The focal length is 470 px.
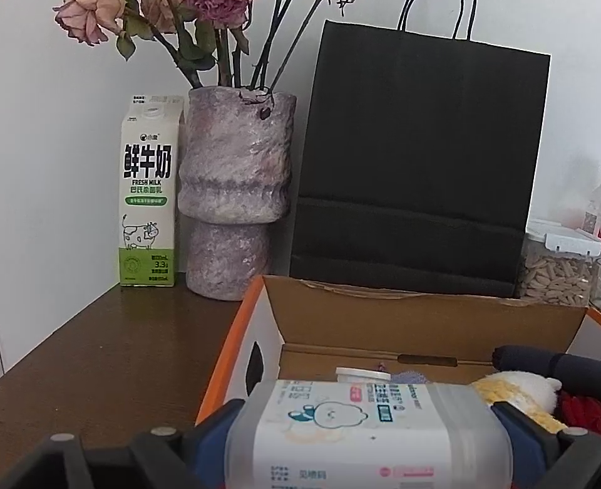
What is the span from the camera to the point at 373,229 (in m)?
0.512

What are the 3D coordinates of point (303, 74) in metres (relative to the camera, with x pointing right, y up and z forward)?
(-0.001, 0.222, 0.587)

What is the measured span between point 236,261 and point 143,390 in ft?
0.725

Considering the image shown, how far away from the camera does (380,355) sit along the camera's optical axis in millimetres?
427

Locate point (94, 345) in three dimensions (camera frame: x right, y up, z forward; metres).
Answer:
(-0.202, -0.092, 0.415)

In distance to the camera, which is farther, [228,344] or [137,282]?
[137,282]

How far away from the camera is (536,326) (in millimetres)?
415

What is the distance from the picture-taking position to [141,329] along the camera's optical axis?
458 mm

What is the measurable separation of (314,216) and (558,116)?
14.52 inches

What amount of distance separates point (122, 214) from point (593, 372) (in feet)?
1.733

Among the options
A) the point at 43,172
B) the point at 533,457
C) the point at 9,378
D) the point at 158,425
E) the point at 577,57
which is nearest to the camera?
the point at 533,457

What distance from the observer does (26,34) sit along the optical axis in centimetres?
61.9

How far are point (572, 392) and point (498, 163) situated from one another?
26.5 centimetres

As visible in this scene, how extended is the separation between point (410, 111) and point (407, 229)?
0.131m

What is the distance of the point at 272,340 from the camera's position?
393 mm

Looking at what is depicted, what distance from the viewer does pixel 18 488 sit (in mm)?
70

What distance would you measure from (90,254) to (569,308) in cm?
66.2

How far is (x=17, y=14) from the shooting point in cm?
61.2

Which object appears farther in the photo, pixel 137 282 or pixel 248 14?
pixel 137 282

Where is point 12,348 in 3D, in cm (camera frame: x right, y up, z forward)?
(-55.6, -17.7, 75.2)

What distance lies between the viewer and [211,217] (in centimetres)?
51.1

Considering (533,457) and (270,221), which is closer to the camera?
(533,457)

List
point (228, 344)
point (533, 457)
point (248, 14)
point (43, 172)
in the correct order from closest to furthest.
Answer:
1. point (533, 457)
2. point (228, 344)
3. point (248, 14)
4. point (43, 172)
